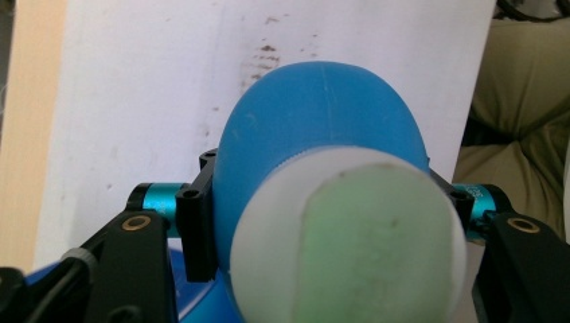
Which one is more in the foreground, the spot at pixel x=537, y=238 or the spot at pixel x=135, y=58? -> That would be the spot at pixel x=537, y=238.
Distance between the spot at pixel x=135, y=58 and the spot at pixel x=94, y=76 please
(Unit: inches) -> Best guess: 2.3 inches.
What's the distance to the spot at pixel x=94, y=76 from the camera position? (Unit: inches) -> Roughly 14.5 inches.
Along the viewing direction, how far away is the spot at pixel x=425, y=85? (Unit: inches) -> I'd say 13.0 inches.
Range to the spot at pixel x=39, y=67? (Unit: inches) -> The depth is 15.1 inches.
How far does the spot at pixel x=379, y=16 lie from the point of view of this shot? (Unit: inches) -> 13.0 inches or so.
